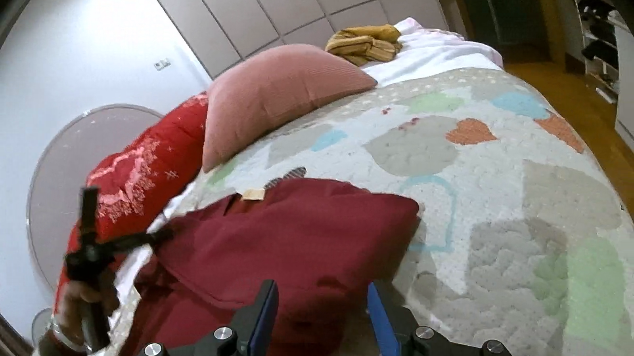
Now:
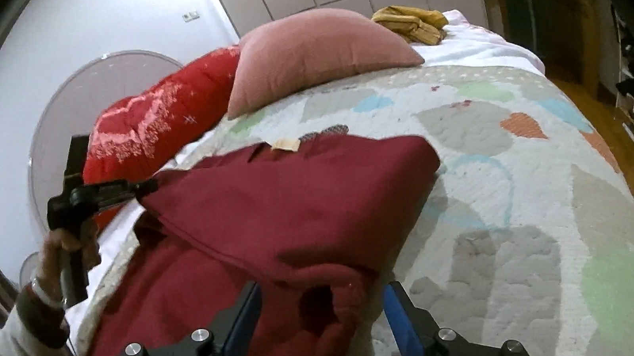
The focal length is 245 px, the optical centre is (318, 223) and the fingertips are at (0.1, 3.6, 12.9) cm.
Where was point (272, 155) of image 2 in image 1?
[242, 206]
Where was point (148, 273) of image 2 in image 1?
[151, 324]
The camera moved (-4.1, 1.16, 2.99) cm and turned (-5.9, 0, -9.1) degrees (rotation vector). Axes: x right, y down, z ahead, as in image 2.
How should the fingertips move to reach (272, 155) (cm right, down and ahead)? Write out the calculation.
In image 1: (242, 206)
Lens distortion: small
Without the rotation = (242, 206) rotated by (5.9, 0, 9.1) degrees = (247, 168)
Parallax in x = 247 − 272 = -25 px
Pixels from centre = 247 − 318 = -71 px
Depth = (focal length × move right − pixels from centre × move ahead) / parallax = (245 × (-4.1) − (-71) × 2.99) / (-25) = (-1004.5 − (-212.29)) / (-25) = -792.21 / (-25) = 31.7 cm
Right of the camera ≈ -6.3 cm
Down from the camera ≈ -9.4 cm
Offset = (right, down, depth) − fingertips = (-6.3, -9.4, 31.7) − (0.1, 3.6, 12.9) = (-6.4, -13.0, 18.8) cm
Between the fingers? no
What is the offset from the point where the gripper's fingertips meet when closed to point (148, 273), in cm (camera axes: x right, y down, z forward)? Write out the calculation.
In image 1: (151, 324)
Lens distortion: too large to triangulate
Estimated depth ≈ 24.2 cm
Right of the camera ≈ -20.8 cm
Down from the camera ≈ 6.0 cm
Offset = (right, down, depth) − fingertips = (-20.8, 6.0, 24.2) − (0.1, 3.6, 12.9) = (-20.9, 2.4, 11.3) cm
Between the fingers? no
